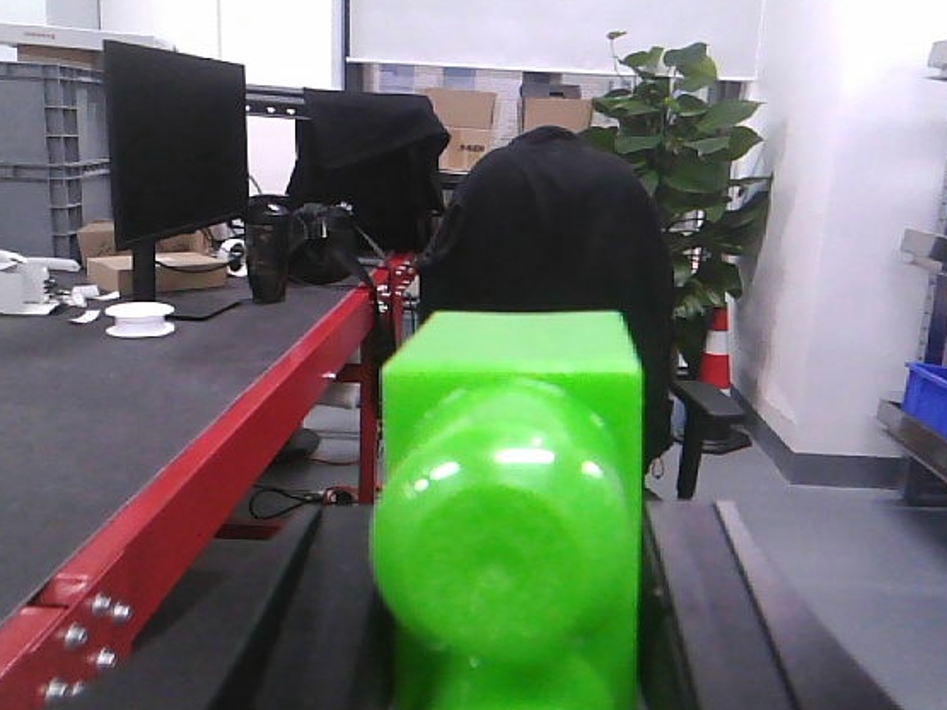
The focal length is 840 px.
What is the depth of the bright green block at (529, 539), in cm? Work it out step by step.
True size: about 2.7 cm
Edge pixels: (372, 539), (639, 539)
Size in the image = 639 - 372 = 267 px
Distance = focal length * true size / size in the image = 840 * 2.7 / 267 = 8.5 cm
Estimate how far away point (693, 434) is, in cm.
163.7
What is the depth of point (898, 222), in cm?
261.3
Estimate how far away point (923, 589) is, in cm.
222.2
